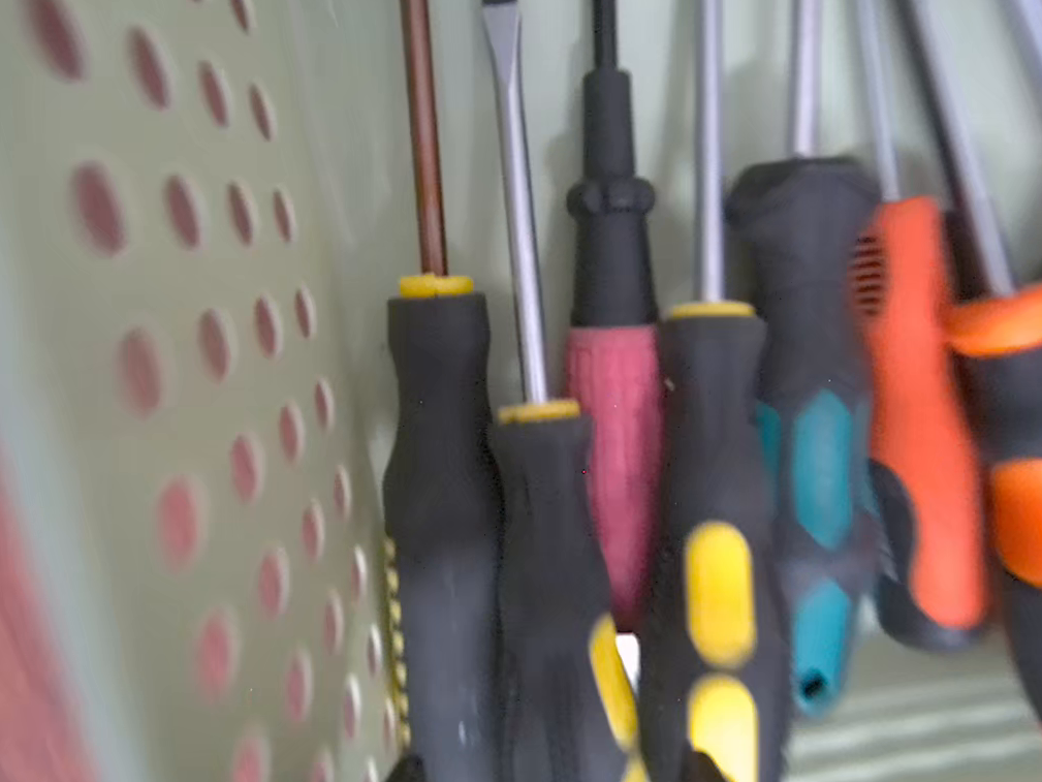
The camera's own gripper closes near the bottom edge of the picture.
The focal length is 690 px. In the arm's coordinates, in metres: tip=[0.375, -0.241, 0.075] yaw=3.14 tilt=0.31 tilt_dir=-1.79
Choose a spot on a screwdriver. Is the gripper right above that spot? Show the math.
Screwdriver: at (570, 768)
Spot straight below the gripper: (555, 691)
Error right in the picture ~ 0.002 m
Error up in the picture ~ -0.011 m
Picture right, in the arm's axes = (cos(yaw), sin(yaw)) = (cos(3.14), sin(3.14)) = (-1.000, 0.002)
Picture up, in the arm's axes = (-sin(yaw), cos(yaw)) = (-0.002, -1.000)
Move = error right * picture right + error up * picture up = 0.002 * (-1.000, 0.002) + (-0.011) * (-0.002, -1.000) = (-0.002, 0.011) m
New position = tip + move = (0.375, -0.241) + (-0.002, 0.011) = (0.373, -0.230) m
Distance to move = sqrt((-0.002)**2 + 0.011**2) = 0.011 m
Lined up (within 0.02 m)? 0.011 < 0.02, so yes
